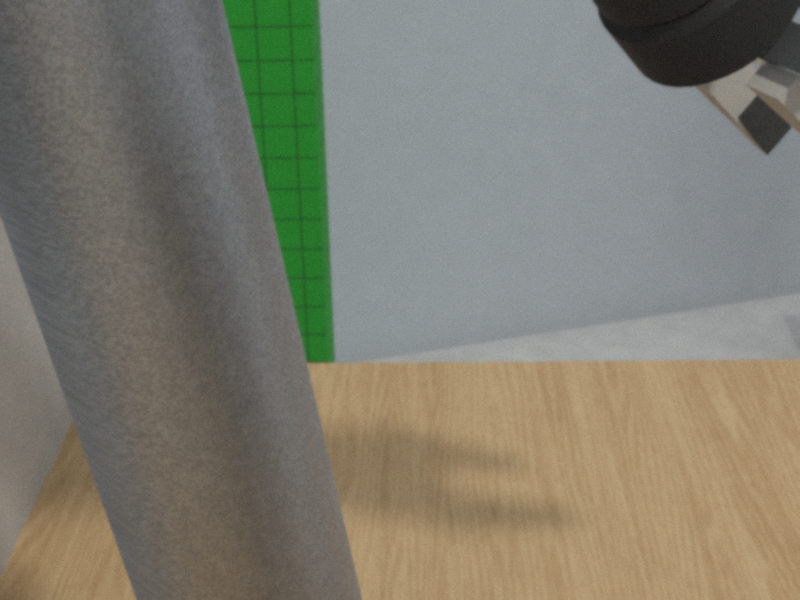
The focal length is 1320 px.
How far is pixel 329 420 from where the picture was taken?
1114mm

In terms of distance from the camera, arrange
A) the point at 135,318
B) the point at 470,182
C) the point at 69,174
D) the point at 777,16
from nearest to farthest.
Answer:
the point at 69,174 → the point at 135,318 → the point at 777,16 → the point at 470,182

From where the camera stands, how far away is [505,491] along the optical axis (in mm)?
1014

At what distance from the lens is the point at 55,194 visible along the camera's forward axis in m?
0.37

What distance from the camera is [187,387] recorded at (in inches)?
15.92

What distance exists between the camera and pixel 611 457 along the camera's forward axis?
41.52 inches

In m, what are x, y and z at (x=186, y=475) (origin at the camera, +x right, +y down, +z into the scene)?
(-0.068, 0.056, 0.421)

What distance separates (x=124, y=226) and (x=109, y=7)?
6.3 centimetres

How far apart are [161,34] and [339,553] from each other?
20.8 centimetres

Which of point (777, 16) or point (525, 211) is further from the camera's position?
point (525, 211)

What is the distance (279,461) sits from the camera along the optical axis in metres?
0.43

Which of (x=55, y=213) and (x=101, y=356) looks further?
(x=101, y=356)

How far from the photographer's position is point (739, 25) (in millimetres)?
503

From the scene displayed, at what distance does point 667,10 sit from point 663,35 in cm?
1.3

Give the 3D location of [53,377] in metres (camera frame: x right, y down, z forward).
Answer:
(-0.279, 0.062, 1.064)

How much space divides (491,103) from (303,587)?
249.1 cm

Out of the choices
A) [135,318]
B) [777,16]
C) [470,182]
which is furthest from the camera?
[470,182]

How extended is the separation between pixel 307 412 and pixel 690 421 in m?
0.71

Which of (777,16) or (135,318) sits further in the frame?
(777,16)

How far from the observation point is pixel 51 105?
1.165 ft

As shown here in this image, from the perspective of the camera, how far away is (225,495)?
1.401 feet

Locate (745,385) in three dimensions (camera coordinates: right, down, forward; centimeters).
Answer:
(30.3, 7.5, 115.6)

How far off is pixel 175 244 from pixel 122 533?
121 millimetres
